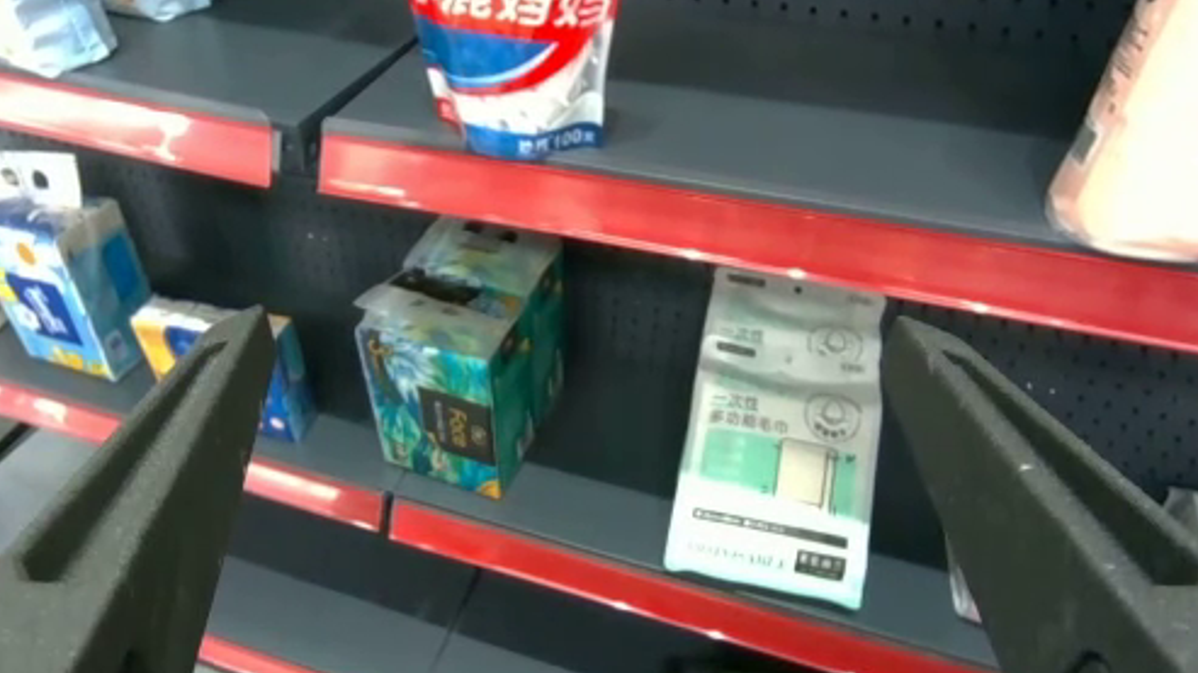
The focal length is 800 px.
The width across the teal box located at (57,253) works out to 155mm.
